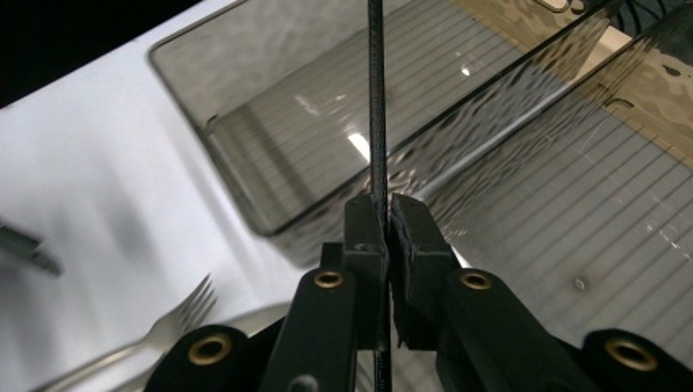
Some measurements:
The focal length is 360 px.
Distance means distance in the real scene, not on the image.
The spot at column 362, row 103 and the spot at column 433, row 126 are 11.8 cm apart.
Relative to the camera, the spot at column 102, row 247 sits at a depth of 25.7 cm.
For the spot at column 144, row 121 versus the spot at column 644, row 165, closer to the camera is the spot at column 644, row 165.
